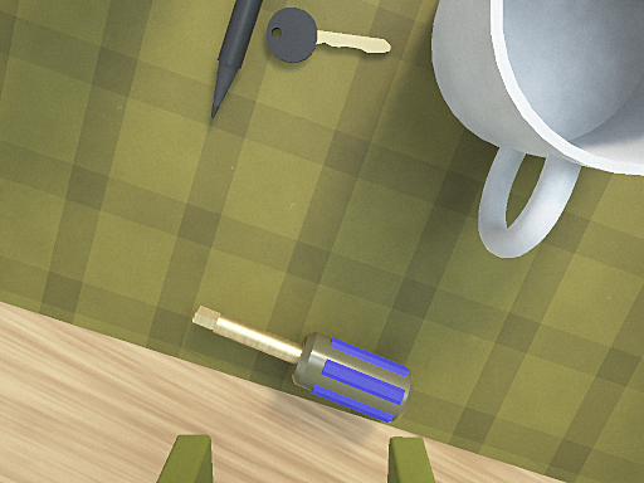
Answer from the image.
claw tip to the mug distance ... 17.5 cm
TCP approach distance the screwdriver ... 5.5 cm
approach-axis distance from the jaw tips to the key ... 7.7 cm
